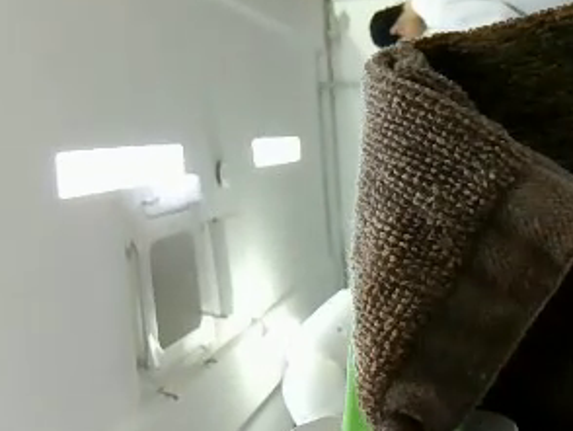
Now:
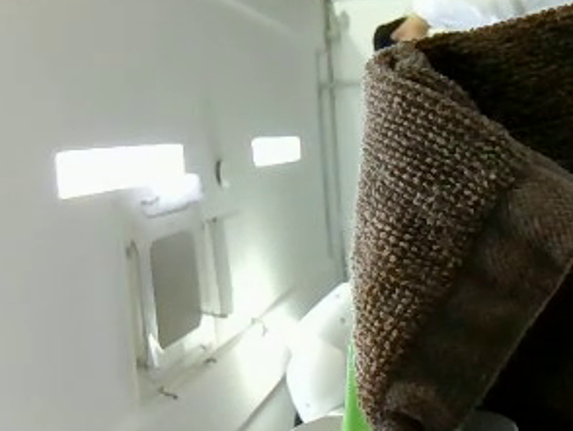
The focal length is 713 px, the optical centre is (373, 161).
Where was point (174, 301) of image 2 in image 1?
[174, 302]
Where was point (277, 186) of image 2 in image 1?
[277, 186]
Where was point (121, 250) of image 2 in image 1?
[121, 251]
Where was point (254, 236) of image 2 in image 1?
[254, 237]
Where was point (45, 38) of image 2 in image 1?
[45, 38]
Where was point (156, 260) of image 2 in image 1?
[156, 261]
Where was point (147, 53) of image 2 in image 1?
[146, 53]
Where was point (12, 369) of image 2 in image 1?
[12, 370]
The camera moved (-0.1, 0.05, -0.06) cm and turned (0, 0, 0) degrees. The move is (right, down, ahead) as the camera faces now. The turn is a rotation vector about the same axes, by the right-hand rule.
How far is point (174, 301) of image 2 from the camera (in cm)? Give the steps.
Match in image 1: (174, 302)
Lens distortion: too large to triangulate
Estimated depth ≈ 323.5 cm
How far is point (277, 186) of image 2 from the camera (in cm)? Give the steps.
Match in image 1: (277, 186)
Lens distortion: small
Corrected for the turn = (277, 186) rotated by (0, 0, 0) degrees = (277, 186)
Disparity in x = 277 - 277 = 0 px, too small to triangulate
Estimated depth ≈ 473.7 cm
